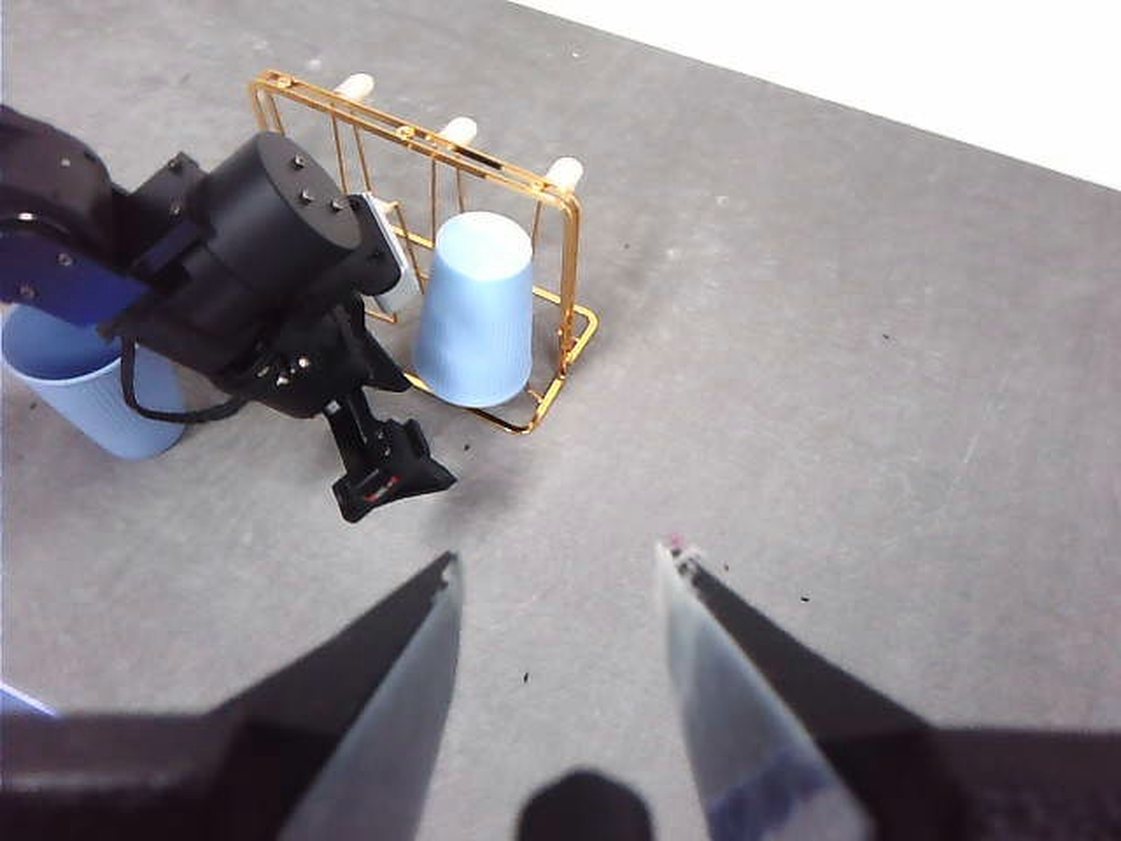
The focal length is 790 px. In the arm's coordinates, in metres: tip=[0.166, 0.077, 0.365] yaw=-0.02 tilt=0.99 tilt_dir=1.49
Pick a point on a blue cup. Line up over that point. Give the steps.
Blue cup: at (473, 349)
Where the gripper would land: below the image
Error right in the image: about -0.038 m
Error up in the image: about 0.256 m
Image right, in the arm's axes = (cos(yaw), sin(yaw)) = (cos(-0.02), sin(-0.02)) = (1.000, -0.020)
Image up, in the arm's axes = (-sin(yaw), cos(yaw)) = (0.020, 1.000)
Move = error right * image right + error up * image up = -0.038 * (1.000, -0.020) + 0.256 * (0.020, 1.000) = (-0.033, 0.257) m
Goal = tip + move = (0.166, 0.077) + (-0.033, 0.257) = (0.133, 0.334) m
Length of the move = sqrt((-0.033)^2 + 0.257^2) = 0.259 m
Lined up to begin with (within 0.02 m)? 0.259 >= 0.02, so no
